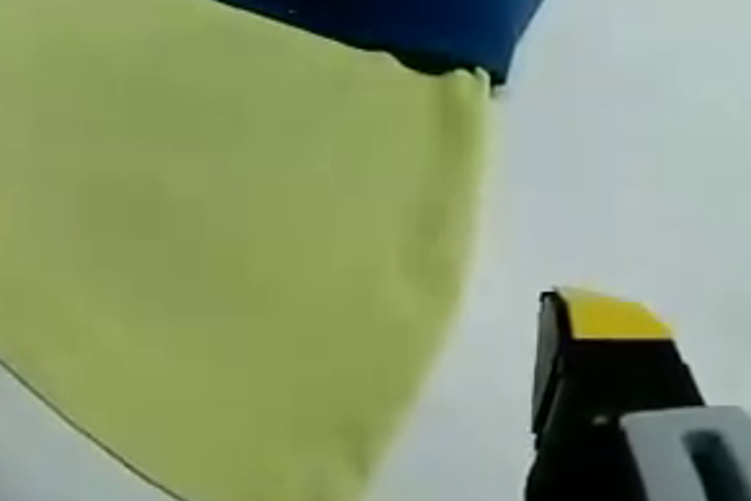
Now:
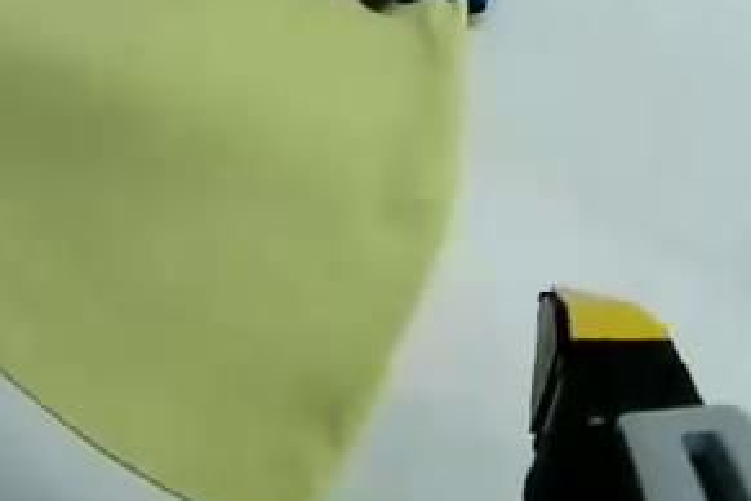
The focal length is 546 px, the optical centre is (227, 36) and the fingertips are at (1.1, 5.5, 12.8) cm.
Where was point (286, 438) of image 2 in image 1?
[312, 467]
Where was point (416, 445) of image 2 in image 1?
[433, 475]
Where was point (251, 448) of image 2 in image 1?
[282, 475]
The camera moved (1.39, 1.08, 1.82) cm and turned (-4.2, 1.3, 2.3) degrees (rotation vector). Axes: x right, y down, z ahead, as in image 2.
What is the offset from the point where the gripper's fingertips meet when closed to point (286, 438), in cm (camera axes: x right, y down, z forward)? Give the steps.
In image 1: (312, 467)
Lens distortion: too large to triangulate
Depth by eye ≈ 14.1 cm
Right of the camera ≈ 1.9 cm
Down from the camera ≈ 13.0 cm
From the fingertips = (right, down, depth) − fingertips = (1.9, 13.0, 14.1) − (1.1, 5.5, 12.8) = (0.8, 7.5, 1.3) cm
Would closing now pinch that exact spot? no
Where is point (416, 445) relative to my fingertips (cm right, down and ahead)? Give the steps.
In image 1: (433, 475)
Lens distortion: too large to triangulate
Depth by eye ≈ 13.3 cm
Right of the camera ≈ 6.2 cm
Down from the camera ≈ 13.3 cm
From the fingertips = (right, down, depth) − fingertips = (6.2, 13.3, 13.3) − (1.1, 5.5, 12.8) = (5.1, 7.8, 0.5) cm
Would closing now pinch that exact spot? no
